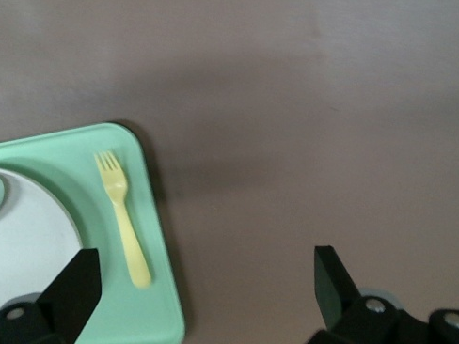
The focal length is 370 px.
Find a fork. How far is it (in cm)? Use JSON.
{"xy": [111, 172], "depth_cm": 38.1}
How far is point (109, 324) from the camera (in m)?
0.418
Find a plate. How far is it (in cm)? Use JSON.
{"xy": [29, 241], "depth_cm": 40.9}
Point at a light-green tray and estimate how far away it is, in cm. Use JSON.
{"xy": [132, 315], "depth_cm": 41.2}
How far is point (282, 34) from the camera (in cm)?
34.1
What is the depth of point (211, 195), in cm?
38.0
